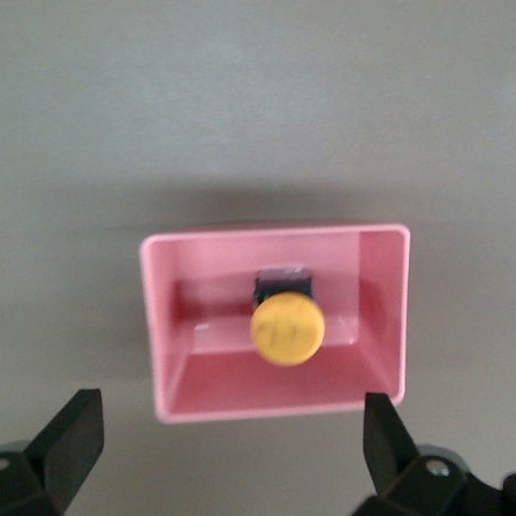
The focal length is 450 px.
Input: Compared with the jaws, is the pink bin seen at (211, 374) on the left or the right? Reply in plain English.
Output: Should be left.
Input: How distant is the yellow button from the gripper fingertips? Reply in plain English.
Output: About 0.075 m from the yellow button.
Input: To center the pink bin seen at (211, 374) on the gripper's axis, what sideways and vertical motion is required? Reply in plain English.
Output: Shift 0.025 m left and 0.044 m down.
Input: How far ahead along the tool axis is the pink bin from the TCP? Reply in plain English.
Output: Estimated 0.127 m.
